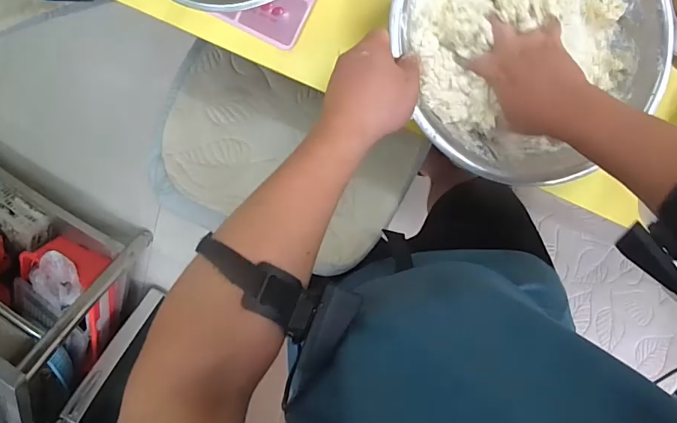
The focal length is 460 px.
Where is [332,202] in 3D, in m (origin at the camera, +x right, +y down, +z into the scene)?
(-0.004, -0.007, 0.355)

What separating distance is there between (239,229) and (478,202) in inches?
21.76

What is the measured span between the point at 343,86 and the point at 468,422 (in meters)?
0.282

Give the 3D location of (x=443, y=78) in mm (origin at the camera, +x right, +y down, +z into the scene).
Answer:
(108, -137, 454)

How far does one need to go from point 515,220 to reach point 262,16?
49.4 cm

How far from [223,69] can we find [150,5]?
18.9 cm

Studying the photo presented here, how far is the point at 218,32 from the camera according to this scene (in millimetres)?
512

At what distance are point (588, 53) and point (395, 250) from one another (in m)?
0.341

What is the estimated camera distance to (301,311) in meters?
0.330

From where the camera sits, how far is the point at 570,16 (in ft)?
1.534

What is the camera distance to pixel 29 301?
3.864 ft

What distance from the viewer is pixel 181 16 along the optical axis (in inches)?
20.05

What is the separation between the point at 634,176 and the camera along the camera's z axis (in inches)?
12.63

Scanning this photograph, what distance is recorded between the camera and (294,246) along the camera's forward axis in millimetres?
333

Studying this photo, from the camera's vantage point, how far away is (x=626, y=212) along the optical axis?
0.561m

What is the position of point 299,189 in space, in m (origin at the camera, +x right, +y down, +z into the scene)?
(-0.029, -0.016, 0.343)

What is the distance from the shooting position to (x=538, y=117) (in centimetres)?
40.5
